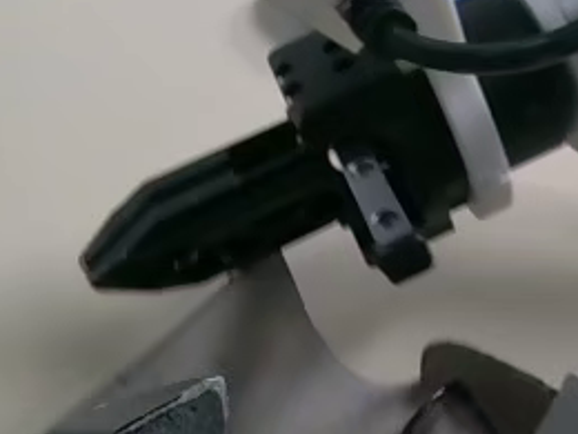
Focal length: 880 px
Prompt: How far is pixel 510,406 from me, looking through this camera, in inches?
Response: 9.6 in or so.

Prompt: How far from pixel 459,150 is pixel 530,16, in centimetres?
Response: I'd say 4.1 cm.

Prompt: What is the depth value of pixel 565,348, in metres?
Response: The depth is 0.276 m.

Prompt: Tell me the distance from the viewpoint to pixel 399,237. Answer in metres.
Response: Around 0.219 m.

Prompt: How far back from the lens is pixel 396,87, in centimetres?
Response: About 23.0 cm.

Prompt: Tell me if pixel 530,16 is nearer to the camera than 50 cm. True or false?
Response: true

